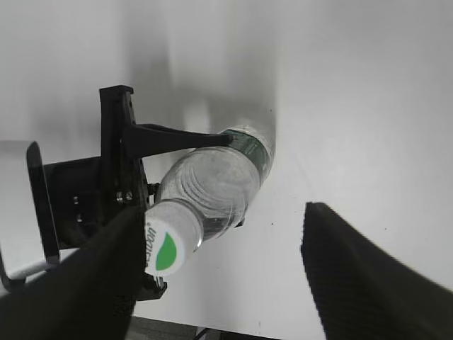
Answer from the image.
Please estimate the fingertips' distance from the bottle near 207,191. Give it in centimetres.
The bottle near 207,191 is 8.2 cm away.
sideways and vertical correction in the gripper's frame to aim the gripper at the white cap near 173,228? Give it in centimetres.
Move 2.3 cm left and 2.5 cm down.
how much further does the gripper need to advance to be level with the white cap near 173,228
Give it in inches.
It's 1.4 in.
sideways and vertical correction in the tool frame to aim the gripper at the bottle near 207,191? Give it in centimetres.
Move the gripper 0.9 cm left and 2.9 cm down.
